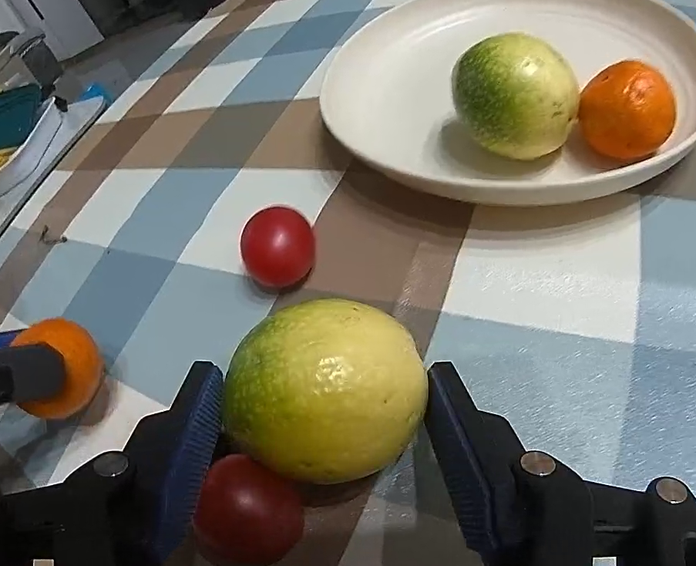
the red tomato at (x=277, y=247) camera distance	17.0 cm
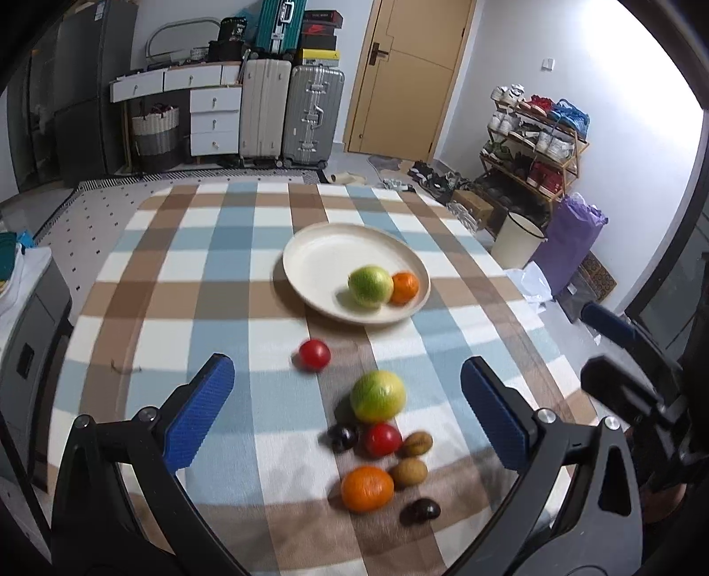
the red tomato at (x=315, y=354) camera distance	24.7 cm
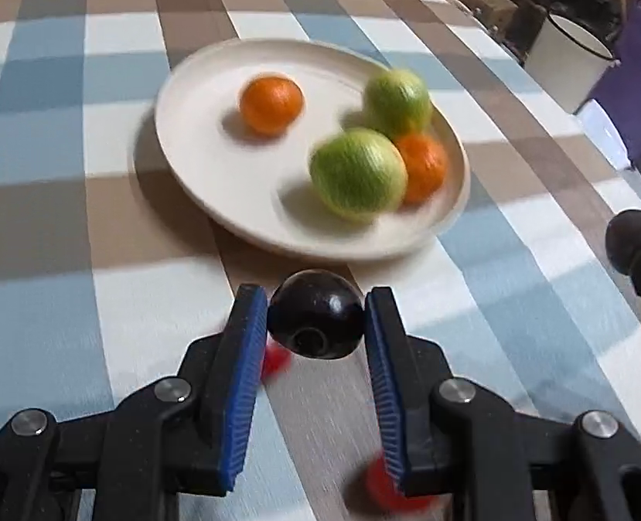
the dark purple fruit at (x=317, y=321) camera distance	12.5 cm
